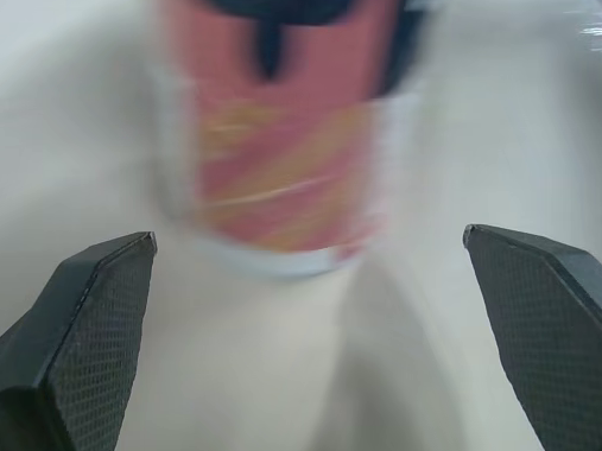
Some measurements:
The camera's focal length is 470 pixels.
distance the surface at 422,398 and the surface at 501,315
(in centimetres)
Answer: 3.2
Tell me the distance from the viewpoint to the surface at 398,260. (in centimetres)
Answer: 13.1
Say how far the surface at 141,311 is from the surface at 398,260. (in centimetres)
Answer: 7.3
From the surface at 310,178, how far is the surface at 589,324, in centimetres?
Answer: 7.0
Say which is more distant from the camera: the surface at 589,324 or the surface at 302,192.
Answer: surface at 302,192
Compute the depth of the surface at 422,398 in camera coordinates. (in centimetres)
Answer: 10.8
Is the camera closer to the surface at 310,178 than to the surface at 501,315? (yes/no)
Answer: No.
